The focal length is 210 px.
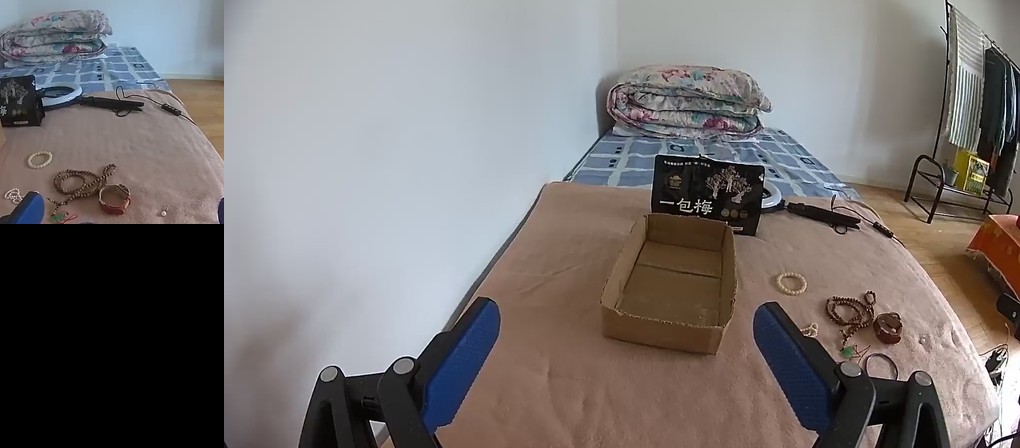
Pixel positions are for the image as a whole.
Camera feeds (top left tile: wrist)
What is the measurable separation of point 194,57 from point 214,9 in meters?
0.525

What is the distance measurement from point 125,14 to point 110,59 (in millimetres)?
590

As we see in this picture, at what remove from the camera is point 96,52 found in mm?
1335

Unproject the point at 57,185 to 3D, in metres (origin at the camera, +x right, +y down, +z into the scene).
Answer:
(-0.112, 0.144, 0.391)

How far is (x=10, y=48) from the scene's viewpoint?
121.8 cm

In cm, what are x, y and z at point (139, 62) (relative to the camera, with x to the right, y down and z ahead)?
(17.0, -31.6, 129.7)

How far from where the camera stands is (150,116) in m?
0.641

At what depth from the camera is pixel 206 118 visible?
128.7 cm

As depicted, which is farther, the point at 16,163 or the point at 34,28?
the point at 34,28

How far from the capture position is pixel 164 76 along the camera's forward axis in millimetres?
1946

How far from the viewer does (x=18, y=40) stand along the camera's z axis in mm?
1210

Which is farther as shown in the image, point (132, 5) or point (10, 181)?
point (132, 5)

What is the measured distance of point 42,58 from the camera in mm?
1292

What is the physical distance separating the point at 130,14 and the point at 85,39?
0.620 metres

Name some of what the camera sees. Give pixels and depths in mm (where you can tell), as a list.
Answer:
- black snack bag [6,101]: 587 mm
- single loose bead [163,213]: 331 mm
- long brown bead strand [82,182]
- white bead bracelet [40,159]
- brown leather band [115,199]

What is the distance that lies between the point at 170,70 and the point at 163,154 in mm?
1586

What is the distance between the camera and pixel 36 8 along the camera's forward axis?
1557 millimetres

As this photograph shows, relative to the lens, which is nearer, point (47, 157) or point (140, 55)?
point (47, 157)
